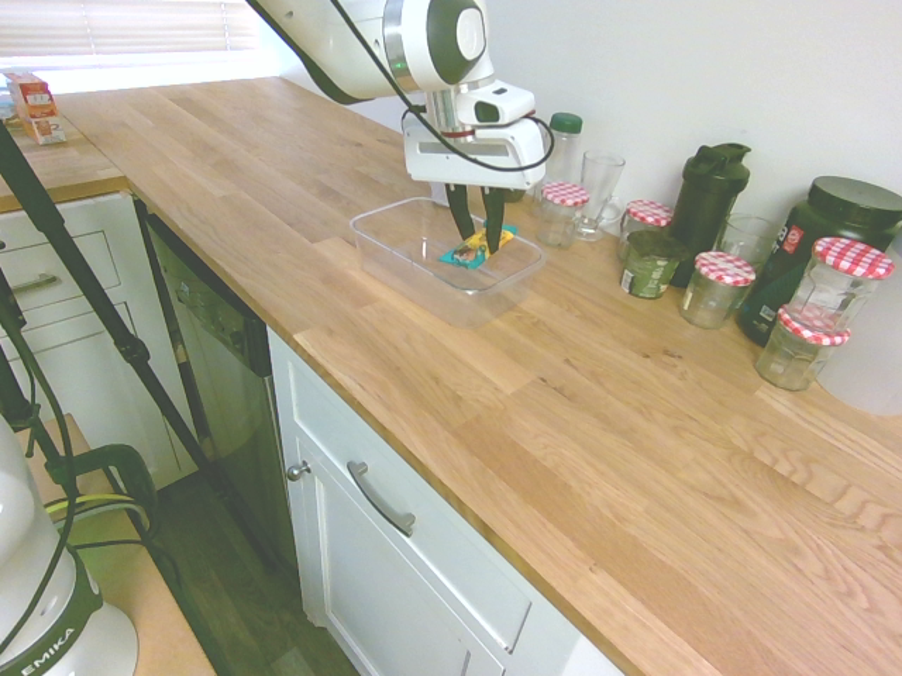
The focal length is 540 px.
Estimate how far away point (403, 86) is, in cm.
55.3
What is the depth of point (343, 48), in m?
0.539
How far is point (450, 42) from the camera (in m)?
0.513
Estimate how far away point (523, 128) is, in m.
0.620
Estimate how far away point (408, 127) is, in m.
0.712
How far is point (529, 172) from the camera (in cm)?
63.4
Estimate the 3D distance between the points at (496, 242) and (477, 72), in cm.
22.0
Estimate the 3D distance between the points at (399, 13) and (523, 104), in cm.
17.2
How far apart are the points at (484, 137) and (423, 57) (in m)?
0.146
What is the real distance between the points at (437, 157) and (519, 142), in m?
0.132
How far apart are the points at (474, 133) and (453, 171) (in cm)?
6.3
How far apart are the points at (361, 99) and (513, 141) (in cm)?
17.4
